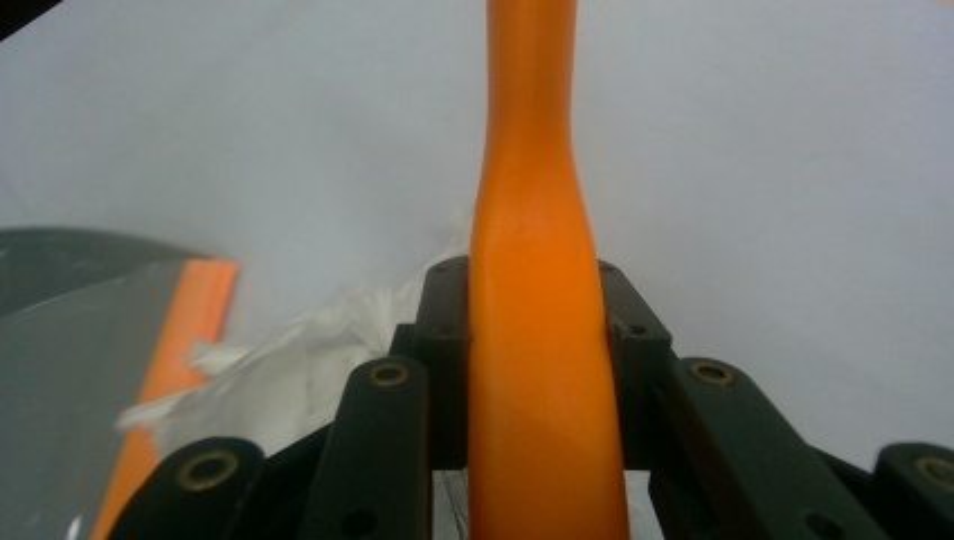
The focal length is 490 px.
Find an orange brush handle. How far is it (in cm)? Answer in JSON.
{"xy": [547, 493], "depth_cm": 6.7}
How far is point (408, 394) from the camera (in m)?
0.07
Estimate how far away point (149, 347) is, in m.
0.17
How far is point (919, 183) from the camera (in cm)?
15.4
